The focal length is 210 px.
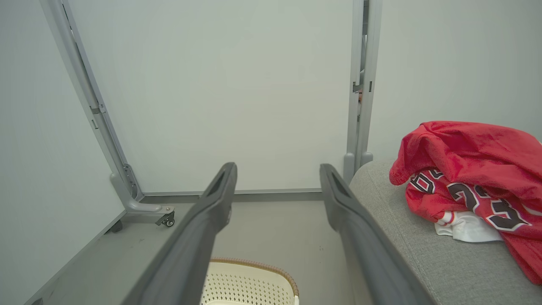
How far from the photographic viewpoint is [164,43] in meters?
0.704

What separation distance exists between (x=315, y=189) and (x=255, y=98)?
450 mm

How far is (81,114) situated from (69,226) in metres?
0.376

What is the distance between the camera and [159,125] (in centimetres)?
83.3

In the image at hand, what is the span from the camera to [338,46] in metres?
0.659

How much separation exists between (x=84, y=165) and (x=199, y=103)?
0.448 m

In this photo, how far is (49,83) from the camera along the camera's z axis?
599mm

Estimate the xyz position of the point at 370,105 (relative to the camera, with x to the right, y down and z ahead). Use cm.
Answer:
(34.9, -16.3, 71.8)

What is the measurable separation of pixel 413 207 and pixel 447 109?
1.938 ft

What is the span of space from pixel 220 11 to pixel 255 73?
215mm

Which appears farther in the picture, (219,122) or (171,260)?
(219,122)

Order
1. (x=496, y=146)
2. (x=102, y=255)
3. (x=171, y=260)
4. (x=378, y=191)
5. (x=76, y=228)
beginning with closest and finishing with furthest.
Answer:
1. (x=171, y=260)
2. (x=496, y=146)
3. (x=378, y=191)
4. (x=76, y=228)
5. (x=102, y=255)

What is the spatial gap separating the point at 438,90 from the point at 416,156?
521 mm

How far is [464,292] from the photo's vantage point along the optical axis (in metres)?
0.217

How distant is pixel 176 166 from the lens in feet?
2.980

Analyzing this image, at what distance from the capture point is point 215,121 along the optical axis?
0.803m

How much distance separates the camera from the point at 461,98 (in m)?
0.669

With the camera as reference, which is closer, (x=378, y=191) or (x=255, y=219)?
(x=378, y=191)

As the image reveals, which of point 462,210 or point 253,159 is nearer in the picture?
point 462,210

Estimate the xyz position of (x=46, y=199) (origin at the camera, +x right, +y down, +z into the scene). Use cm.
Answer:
(-66.0, 13.8, 58.2)

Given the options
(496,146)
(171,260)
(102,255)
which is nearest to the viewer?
(171,260)

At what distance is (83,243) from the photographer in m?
0.683

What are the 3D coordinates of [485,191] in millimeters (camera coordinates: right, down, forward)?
(291, 52, 268)
